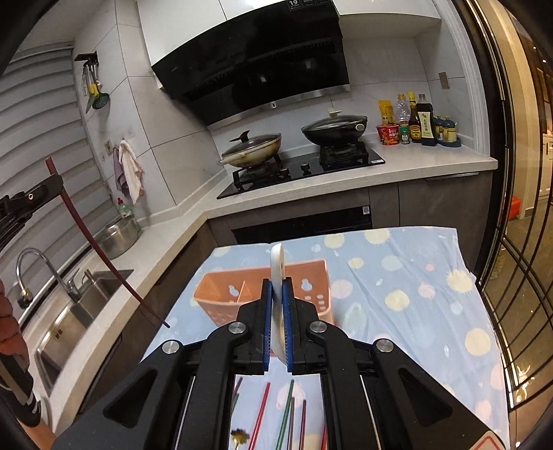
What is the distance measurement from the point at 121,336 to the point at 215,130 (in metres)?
1.25

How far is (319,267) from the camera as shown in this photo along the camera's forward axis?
277 millimetres

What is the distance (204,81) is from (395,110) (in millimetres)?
1048

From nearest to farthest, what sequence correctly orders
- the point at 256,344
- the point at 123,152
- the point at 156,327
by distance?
1. the point at 256,344
2. the point at 156,327
3. the point at 123,152

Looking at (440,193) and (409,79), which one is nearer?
(440,193)

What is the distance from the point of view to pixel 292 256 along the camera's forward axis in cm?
52.0

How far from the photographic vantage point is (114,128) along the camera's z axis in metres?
0.73

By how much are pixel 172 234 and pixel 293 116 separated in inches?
36.39

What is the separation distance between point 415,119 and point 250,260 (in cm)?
104.5

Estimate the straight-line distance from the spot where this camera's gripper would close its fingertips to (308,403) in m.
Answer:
0.23

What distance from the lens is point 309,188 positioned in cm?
74.9

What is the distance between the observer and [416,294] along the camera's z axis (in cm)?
31.9

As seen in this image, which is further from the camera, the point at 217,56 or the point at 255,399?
the point at 217,56

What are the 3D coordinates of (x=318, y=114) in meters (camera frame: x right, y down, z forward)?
(0.233, -0.685, 1.091)

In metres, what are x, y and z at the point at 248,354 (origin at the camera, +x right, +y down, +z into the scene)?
(-0.010, 0.040, 0.063)

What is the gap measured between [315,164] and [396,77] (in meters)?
0.78

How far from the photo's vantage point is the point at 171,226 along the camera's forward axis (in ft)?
2.81

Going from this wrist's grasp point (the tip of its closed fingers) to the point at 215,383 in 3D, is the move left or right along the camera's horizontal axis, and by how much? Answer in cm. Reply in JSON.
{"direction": "left", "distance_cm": 1.7}

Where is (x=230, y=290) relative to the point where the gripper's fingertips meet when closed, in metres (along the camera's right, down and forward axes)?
(-0.078, 0.056, 0.201)

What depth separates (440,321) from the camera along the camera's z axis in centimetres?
25.3

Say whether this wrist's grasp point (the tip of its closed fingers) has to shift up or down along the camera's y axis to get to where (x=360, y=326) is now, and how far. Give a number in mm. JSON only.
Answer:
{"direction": "down", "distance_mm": 118}

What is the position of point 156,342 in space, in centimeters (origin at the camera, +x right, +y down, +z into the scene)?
(-28.0, 25.3, 39.1)

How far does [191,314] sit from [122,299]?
0.24m

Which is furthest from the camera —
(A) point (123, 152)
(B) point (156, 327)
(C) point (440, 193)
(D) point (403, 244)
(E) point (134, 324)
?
(A) point (123, 152)

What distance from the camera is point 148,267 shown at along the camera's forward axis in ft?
1.96

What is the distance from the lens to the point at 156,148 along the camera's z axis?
0.80 meters

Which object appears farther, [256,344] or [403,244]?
[403,244]
